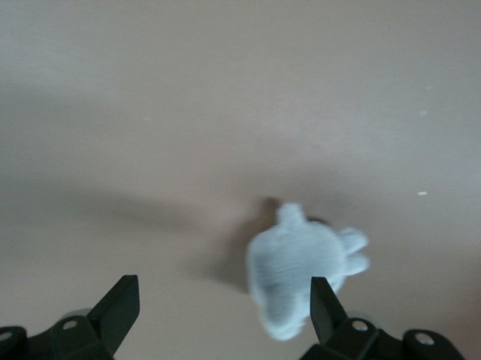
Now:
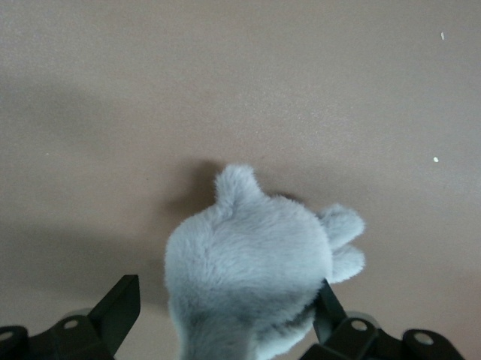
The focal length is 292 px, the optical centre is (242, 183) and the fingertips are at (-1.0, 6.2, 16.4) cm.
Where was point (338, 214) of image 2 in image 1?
[351, 233]
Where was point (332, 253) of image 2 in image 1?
[344, 255]
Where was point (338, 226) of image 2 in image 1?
[351, 240]
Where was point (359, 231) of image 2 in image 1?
[364, 244]
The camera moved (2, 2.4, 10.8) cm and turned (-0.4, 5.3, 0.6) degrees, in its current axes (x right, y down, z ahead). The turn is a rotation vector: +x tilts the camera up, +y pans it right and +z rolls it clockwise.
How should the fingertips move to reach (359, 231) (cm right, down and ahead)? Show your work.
Same point in image 1: (364, 244)
Lens distortion: small
With the camera's turn undone = (364, 244) rotated by (0.4, -5.3, -0.6) degrees = (334, 239)
Parallax in x = 334 - 359 = -25 px
Pixels from centre = 334 - 242 = 92 px
Depth = (focal length * move right - pixels from centre * move ahead) / parallax = (292 * 2 - 92 * 10.8) / (-25) = (584 - 993.6) / (-25) = -409.6 / (-25) = 16.4 cm
Right of the camera = (x - centre x) * depth / focal length = (359 - 242) * 16.4 / 292 = 6.6 cm
Down from the camera = (y - centre y) * depth / focal length = (231 - 183) * 16.4 / 292 = 2.7 cm
From the fingertips = (right, down, depth) - fingertips = (6.6, 2.7, 16.4) - (-1.0, 6.2, 16.4) = (7.6, -3.5, 0.0) cm
Is that point where the fingertips would close? no
